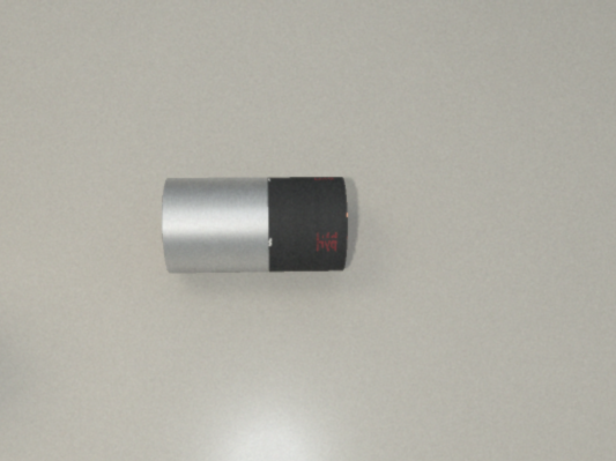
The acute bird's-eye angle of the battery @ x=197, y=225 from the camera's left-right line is 2 deg.
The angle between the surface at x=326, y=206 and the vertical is 87 deg.
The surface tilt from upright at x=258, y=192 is 72 deg.
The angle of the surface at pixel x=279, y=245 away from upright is 41 deg.
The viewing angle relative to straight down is 24 deg.
